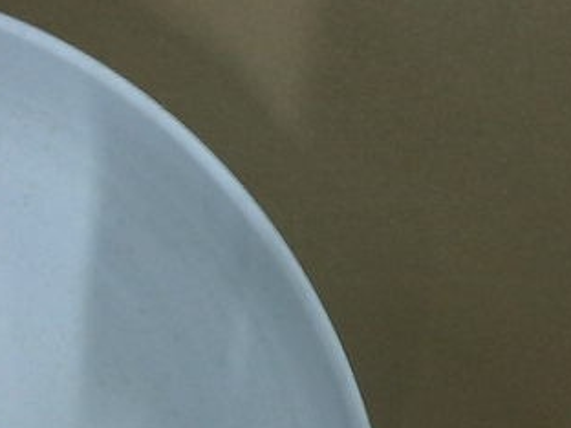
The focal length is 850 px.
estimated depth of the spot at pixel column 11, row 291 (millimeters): 184
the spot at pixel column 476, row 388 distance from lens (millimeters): 180
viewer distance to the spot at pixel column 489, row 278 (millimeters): 178
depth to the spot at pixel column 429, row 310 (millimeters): 180
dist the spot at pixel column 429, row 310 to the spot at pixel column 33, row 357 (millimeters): 85
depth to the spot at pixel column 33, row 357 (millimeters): 185
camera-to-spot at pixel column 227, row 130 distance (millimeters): 182
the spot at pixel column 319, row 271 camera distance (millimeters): 183
